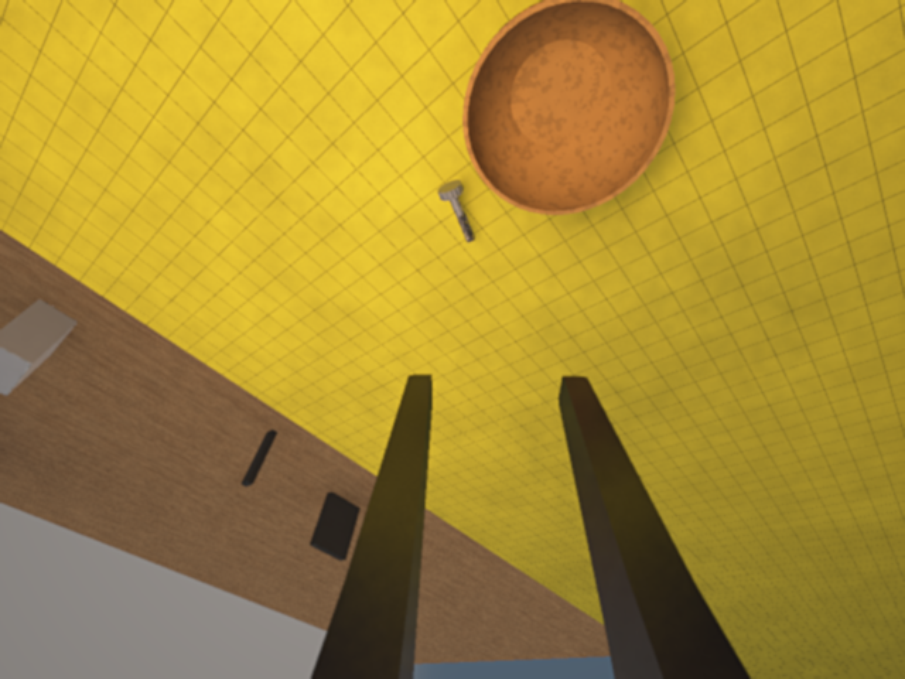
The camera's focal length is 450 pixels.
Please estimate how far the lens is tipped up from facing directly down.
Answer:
44 deg.
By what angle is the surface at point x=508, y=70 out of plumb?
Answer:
46 deg.
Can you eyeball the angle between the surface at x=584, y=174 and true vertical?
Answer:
32 deg.
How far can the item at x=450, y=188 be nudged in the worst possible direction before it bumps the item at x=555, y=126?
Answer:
2.8cm.
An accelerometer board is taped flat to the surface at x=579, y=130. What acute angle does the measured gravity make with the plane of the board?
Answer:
89 deg.
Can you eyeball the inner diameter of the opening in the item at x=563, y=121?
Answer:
8.2cm.
